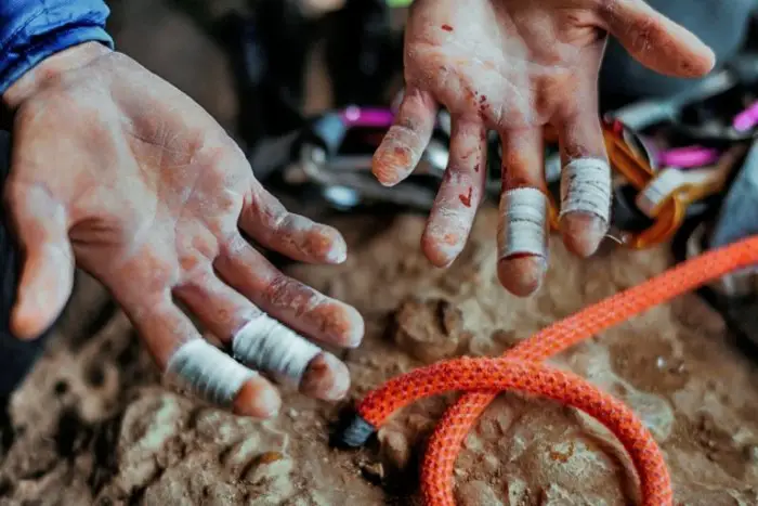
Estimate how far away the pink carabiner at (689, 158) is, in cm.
88.0
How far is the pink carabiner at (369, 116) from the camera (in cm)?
93.6
